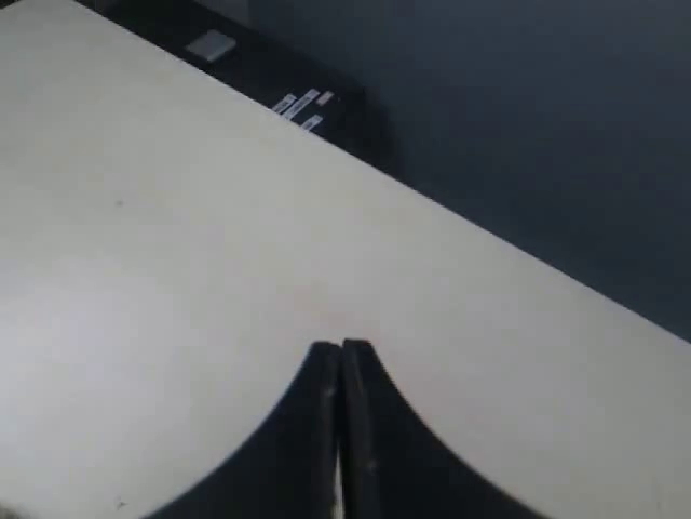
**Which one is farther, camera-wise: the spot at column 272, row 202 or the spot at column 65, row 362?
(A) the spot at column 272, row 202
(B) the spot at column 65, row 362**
A

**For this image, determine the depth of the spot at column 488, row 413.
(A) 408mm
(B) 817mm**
A

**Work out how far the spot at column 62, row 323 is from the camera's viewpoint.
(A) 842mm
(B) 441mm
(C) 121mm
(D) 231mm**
B

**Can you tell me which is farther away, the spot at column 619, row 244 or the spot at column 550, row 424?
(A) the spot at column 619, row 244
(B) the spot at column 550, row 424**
A

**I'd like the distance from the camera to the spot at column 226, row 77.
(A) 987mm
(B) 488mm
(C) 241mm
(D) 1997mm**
A

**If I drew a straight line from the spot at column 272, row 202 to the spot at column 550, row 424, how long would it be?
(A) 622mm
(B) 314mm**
B

